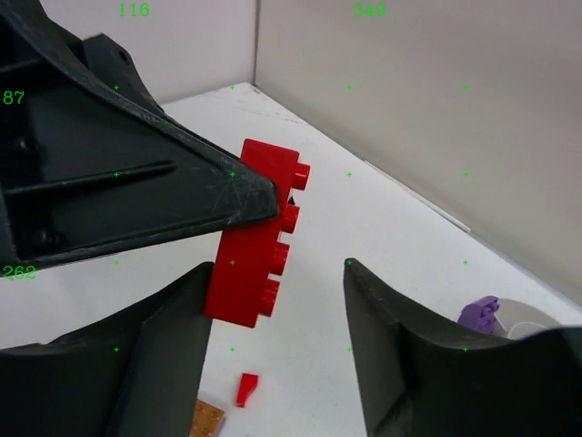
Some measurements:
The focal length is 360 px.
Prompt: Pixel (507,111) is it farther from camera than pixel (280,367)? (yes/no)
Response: Yes.

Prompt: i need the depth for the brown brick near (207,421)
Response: About 350 millimeters.

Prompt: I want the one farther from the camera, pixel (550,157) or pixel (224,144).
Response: Pixel (224,144).

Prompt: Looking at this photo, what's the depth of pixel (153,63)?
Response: About 748 millimeters.

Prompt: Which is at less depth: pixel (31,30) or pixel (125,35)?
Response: Pixel (31,30).

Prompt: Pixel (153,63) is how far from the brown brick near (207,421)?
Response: About 693 millimeters.

